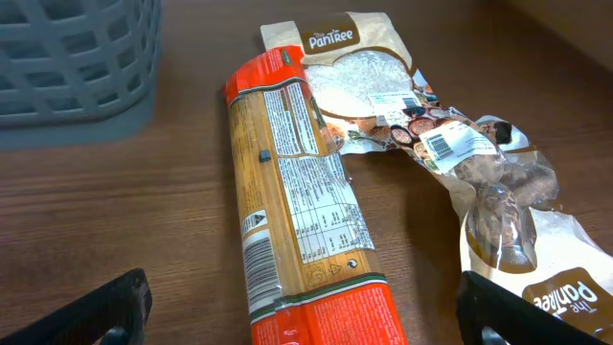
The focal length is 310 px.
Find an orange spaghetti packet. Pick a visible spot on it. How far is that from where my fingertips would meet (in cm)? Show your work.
Where the fingertips would meet: at (303, 285), depth ≈ 9.5 cm
Orange spaghetti packet: at (302, 220), depth ≈ 19.3 cm
Ahead = object depth − fingertip depth = 19.3 − 9.5 = 9.8 cm
Right of the fingertips ≈ -0.1 cm
Down from the fingertips ≈ -0.4 cm
Total distance = √(ahead² + right² + down²) = √(9.8² + (-0.1)² + (-0.4)²) = 9.8 cm
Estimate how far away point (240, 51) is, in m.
0.401
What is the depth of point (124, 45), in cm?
22.6
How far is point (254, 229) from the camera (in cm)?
19.6
